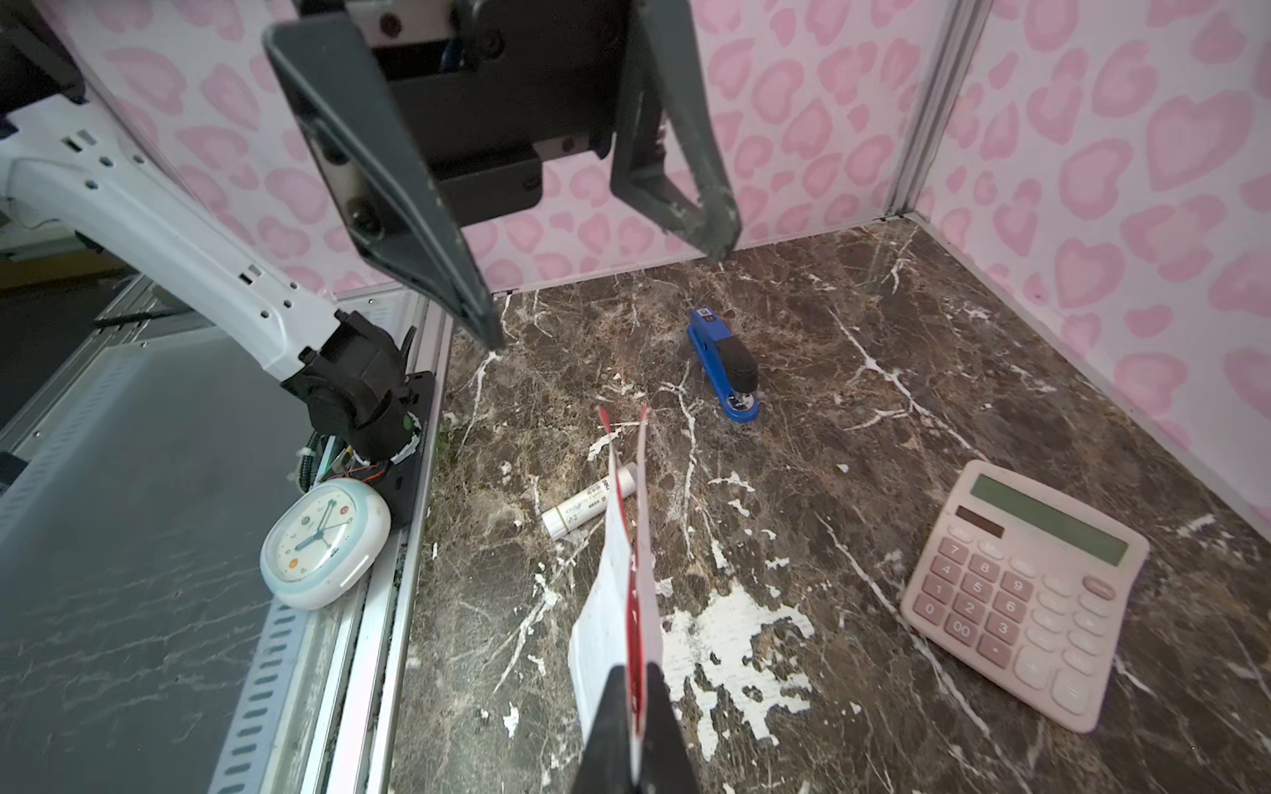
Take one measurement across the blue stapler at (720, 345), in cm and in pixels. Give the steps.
True size ~ 14.3 cm
Endpoints: (702, 306), (754, 418)
Apparent size = sqrt((754 - 702)**2 + (418 - 306)**2) = 123 px
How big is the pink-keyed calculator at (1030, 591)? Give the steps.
True size ~ 14.9 cm
Endpoints: (989, 678), (1075, 499)
Apparent size = sqrt((1075 - 989)**2 + (678 - 499)**2) = 199 px
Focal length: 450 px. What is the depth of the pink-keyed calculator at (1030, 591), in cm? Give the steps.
Depth = focal length * true size / apparent size = 450 * 14.9 / 199 = 33.7 cm
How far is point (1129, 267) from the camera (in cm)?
44.9
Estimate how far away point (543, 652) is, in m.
0.36
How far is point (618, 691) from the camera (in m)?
0.08
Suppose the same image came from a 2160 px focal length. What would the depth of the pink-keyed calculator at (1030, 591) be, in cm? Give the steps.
Depth = focal length * true size / apparent size = 2160 * 14.9 / 199 = 161.7 cm
